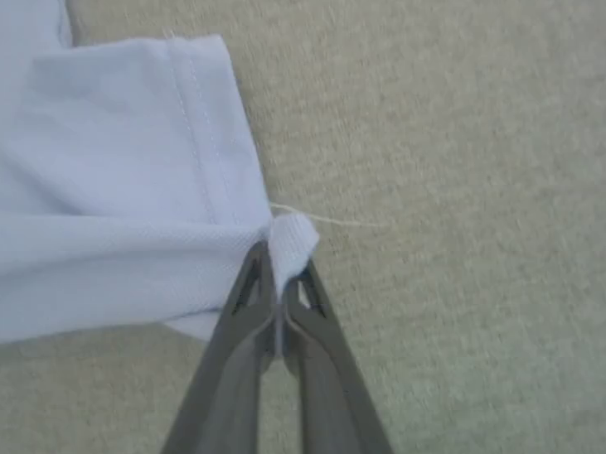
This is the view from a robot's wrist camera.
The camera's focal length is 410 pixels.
Tell me the distance from the camera to pixel (153, 331). Give it in meters. No need to be exact.
Answer:
0.14
In the actual world, pixel (550, 343) is how far from pixel (143, 119) in meters? No need to be exact.
Answer:
0.15
Pixel (24, 193) — depth in meters? No need to be exact.
Answer:
0.14
Please verify whether the lens is less than 0.073 metres from pixel (143, 119).
Answer:
no
